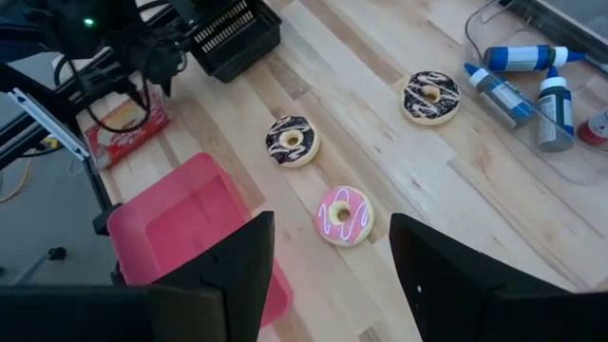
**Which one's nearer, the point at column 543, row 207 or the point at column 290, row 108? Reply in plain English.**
The point at column 543, row 207, it seems.

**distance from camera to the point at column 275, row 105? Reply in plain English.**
Depth: 531 mm.

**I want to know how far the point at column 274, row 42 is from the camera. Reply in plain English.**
Roughly 560 mm from the viewpoint.

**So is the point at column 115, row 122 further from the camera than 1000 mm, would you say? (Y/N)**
N.

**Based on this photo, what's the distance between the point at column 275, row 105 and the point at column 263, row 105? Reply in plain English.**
approx 23 mm

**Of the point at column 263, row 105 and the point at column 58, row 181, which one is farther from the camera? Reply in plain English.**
That would be the point at column 58, row 181.

